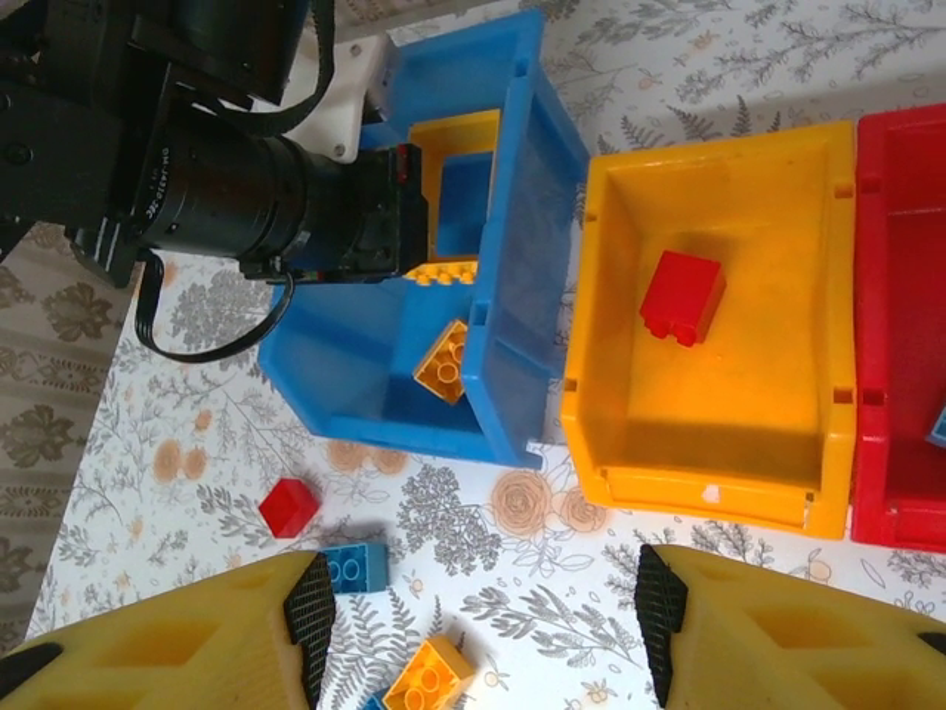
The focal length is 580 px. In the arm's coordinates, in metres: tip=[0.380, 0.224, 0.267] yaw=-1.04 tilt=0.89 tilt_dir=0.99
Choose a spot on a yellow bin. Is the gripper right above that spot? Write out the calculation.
Yellow bin: at (730, 428)
Spot straight below the gripper: (709, 558)
Error right in the picture: about 0.020 m
Error up in the picture: about 0.066 m
Picture right, in the arm's axes = (cos(yaw), sin(yaw)) = (cos(-1.04), sin(-1.04)) = (0.506, -0.862)
Picture up, in the arm's axes = (-sin(yaw), cos(yaw)) = (0.862, 0.506)
Move = error right * picture right + error up * picture up = 0.020 * (0.506, -0.862) + 0.066 * (0.862, 0.506) = (0.067, 0.016) m
New position = tip + move = (0.380, 0.224) + (0.067, 0.016) = (0.447, 0.240) m
Distance to move = sqrt(0.067^2 + 0.016^2) = 0.069 m
Lined up (within 0.02 m)? 0.069 >= 0.02, so no
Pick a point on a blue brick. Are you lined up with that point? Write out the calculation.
Blue brick: at (356, 565)
Spot straight below the gripper: (709, 558)
Error right in the picture: about -0.220 m
Error up in the picture: about -0.002 m
Picture right, in the arm's axes = (cos(yaw), sin(yaw)) = (cos(-1.04), sin(-1.04)) = (0.506, -0.862)
Picture up, in the arm's axes = (-sin(yaw), cos(yaw)) = (0.862, 0.506)
Move = error right * picture right + error up * picture up = -0.220 * (0.506, -0.862) + (-0.002) * (0.862, 0.506) = (-0.113, 0.189) m
New position = tip + move = (0.380, 0.224) + (-0.113, 0.189) = (0.267, 0.413) m
Distance to move = sqrt((-0.113)^2 + 0.189^2) = 0.220 m
Lined up (within 0.02 m)? 0.220 >= 0.02, so no
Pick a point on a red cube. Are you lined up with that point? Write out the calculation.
Red cube: at (290, 503)
Spot straight below the gripper: (709, 558)
Error right in the picture: about -0.279 m
Error up in the picture: about 0.041 m
Picture right, in the arm's axes = (cos(yaw), sin(yaw)) = (cos(-1.04), sin(-1.04)) = (0.506, -0.862)
Picture up, in the arm's axes = (-sin(yaw), cos(yaw)) = (0.862, 0.506)
Move = error right * picture right + error up * picture up = -0.279 * (0.506, -0.862) + 0.041 * (0.862, 0.506) = (-0.106, 0.261) m
New position = tip + move = (0.380, 0.224) + (-0.106, 0.261) = (0.274, 0.485) m
Distance to move = sqrt((-0.106)^2 + 0.261^2) = 0.282 m
Lined up (within 0.02 m)? 0.282 >= 0.02, so no
